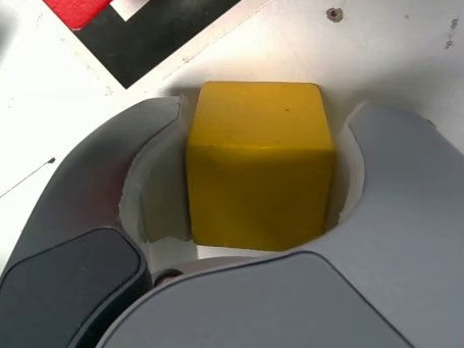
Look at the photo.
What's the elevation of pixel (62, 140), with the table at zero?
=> 0.0 cm
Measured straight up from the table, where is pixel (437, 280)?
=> 8.8 cm
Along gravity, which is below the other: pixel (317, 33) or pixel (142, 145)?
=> pixel (317, 33)
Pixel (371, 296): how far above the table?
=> 9.2 cm
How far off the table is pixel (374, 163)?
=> 6.1 cm
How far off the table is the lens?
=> 13.0 cm
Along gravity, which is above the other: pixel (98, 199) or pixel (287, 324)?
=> pixel (287, 324)
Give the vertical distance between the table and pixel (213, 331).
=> 9.9 cm
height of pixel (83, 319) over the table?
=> 9.7 cm
